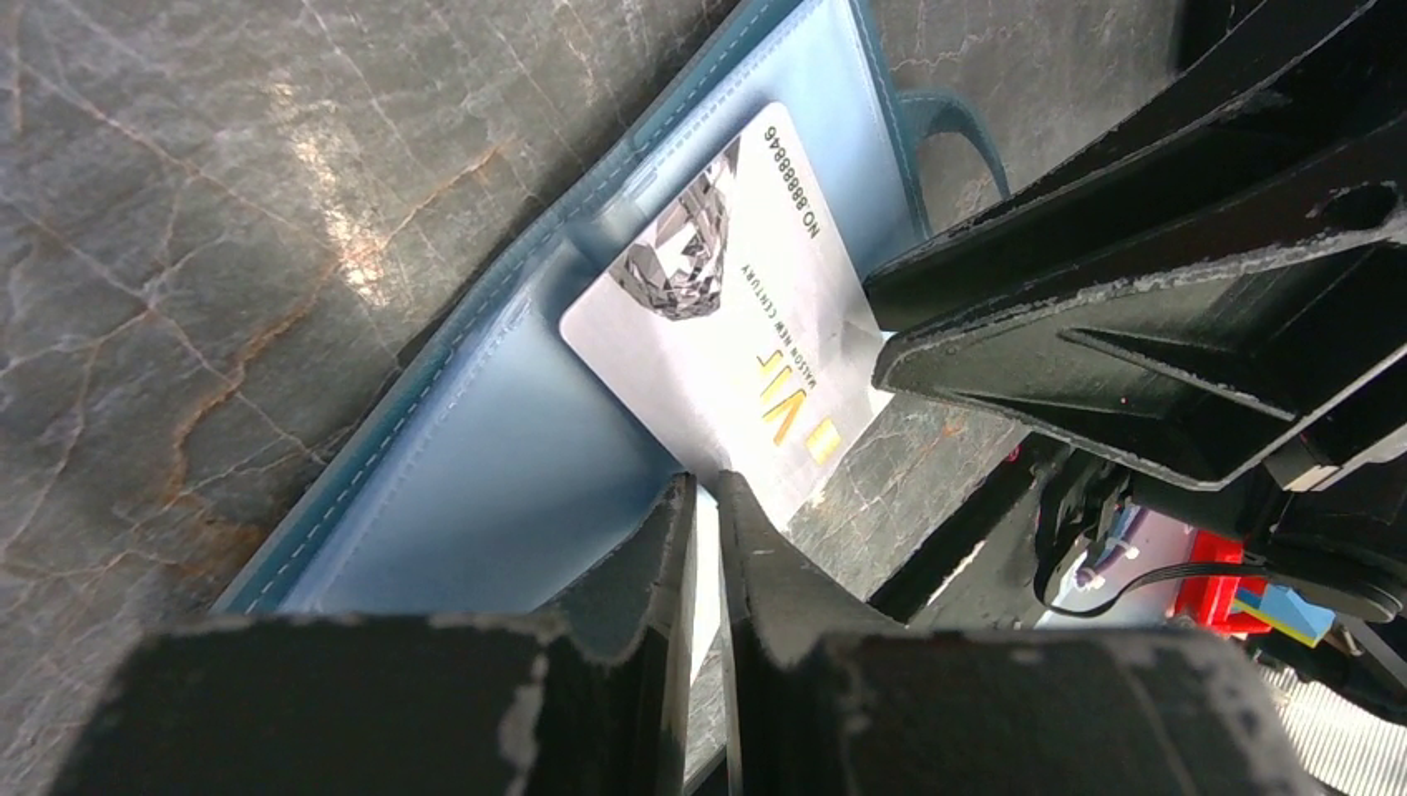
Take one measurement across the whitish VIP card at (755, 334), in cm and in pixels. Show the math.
True span ≈ 5.4 cm
Edges: (656, 435), (842, 246)
Span in the image = sqrt((842 - 656)^2 + (435 - 246)^2) = 265 px
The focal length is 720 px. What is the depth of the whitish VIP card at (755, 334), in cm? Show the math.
Depth = focal length * true span / span in the image = 720 * 5.4 / 265 = 14.7 cm
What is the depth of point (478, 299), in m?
0.109
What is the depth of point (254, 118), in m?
0.084
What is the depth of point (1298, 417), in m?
0.140
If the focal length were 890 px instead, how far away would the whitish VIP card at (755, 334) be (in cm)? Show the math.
Depth = focal length * true span / span in the image = 890 * 5.4 / 265 = 18.1 cm
